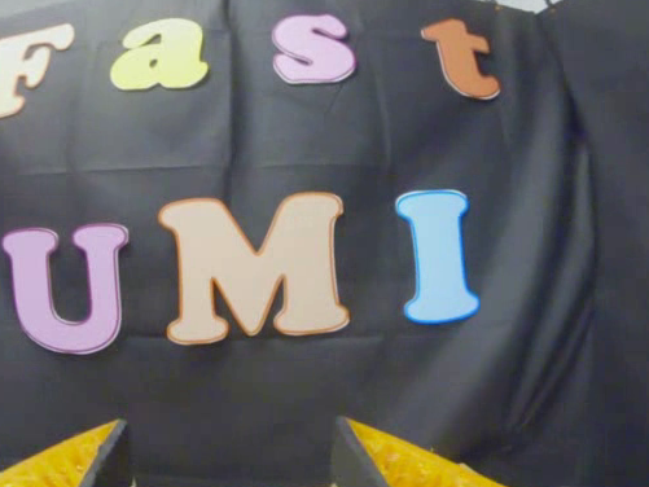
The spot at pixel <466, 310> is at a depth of 890 mm.
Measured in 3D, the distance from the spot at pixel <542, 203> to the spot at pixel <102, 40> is 1170 mm.
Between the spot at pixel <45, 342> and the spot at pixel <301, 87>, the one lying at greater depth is the spot at pixel <301, 87>.
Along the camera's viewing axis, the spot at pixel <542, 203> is 916 mm out.
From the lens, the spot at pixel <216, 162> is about 854 mm away.
